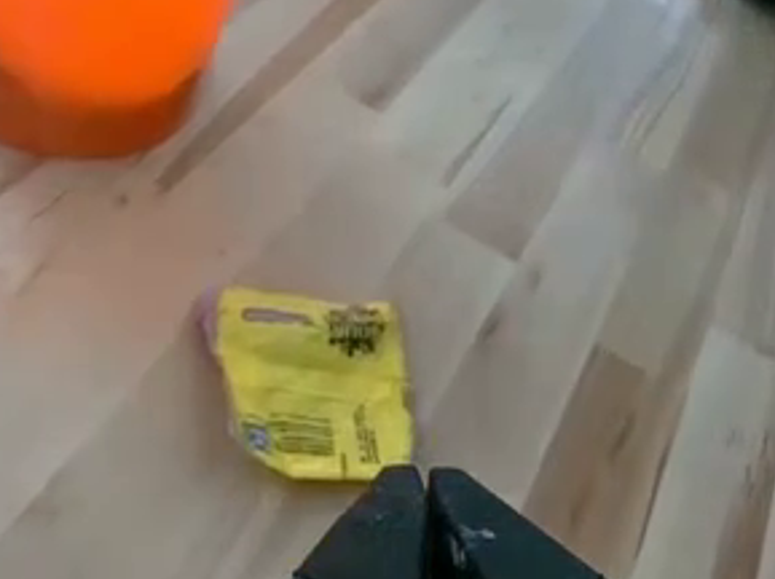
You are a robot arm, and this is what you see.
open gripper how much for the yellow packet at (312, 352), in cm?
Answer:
Approx. 6.5 centimeters.
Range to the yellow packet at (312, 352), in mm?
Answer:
Approx. 307 millimeters.
